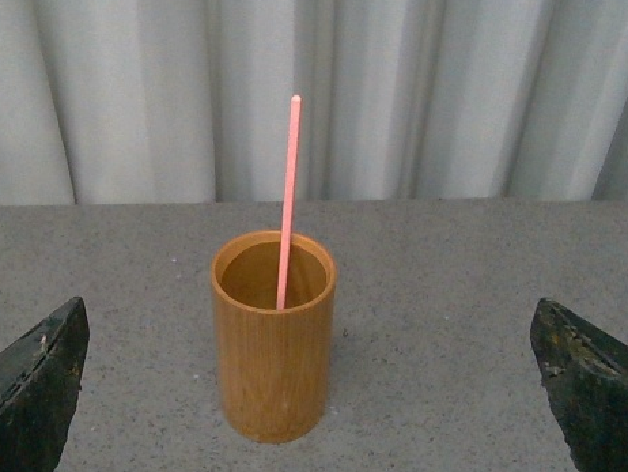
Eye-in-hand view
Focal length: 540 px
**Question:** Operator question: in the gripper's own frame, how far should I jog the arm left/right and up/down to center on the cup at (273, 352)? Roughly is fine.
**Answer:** right: 3 mm, then down: 179 mm

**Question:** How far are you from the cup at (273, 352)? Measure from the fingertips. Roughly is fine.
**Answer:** 239 mm

